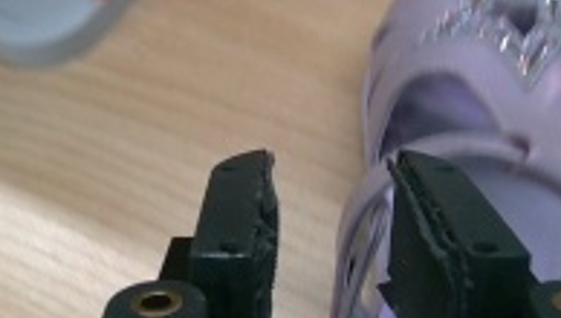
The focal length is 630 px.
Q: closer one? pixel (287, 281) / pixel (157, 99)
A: That would be pixel (287, 281).
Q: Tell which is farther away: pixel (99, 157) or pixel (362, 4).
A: Pixel (362, 4), I'd say.
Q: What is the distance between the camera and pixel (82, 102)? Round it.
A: Around 20 cm.
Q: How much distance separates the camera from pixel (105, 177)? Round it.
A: Around 19 cm.
